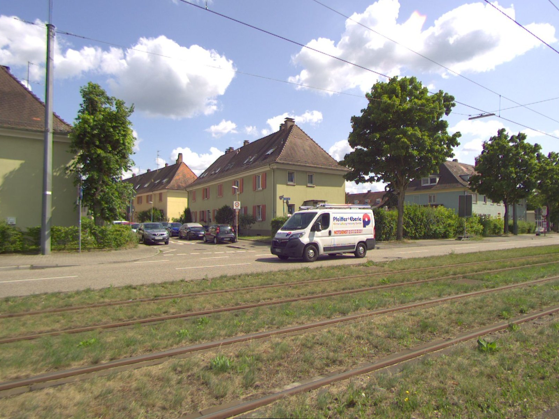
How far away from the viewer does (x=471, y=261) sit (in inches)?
503

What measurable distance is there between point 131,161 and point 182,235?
14305 mm

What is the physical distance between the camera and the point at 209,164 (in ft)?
163

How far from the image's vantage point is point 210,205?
42.6 metres

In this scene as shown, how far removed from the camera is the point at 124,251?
18.2 m

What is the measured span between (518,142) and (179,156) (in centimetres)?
5021

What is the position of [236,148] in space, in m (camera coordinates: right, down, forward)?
(-5.72, -7.69, 45.06)

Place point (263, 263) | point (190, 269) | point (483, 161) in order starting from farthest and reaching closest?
1. point (483, 161)
2. point (263, 263)
3. point (190, 269)

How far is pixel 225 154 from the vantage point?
46838mm

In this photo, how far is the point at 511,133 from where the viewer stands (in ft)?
134

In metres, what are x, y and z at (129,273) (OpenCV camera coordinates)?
(-4.74, 1.94, 10.79)

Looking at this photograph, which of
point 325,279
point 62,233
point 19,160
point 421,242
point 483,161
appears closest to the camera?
point 325,279

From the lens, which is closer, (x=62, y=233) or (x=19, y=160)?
(x=62, y=233)

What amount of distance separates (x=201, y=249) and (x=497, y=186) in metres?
36.3

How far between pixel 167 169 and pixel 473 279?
59.8 meters

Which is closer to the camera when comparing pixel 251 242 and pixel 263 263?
pixel 263 263

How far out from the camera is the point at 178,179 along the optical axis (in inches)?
2281

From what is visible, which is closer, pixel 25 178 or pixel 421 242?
pixel 25 178

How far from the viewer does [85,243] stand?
1768cm

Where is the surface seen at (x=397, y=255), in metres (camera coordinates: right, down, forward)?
(5.32, 1.99, 15.61)

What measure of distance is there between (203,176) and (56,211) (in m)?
26.8

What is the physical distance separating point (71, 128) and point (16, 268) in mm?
8971

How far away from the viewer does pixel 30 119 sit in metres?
20.0
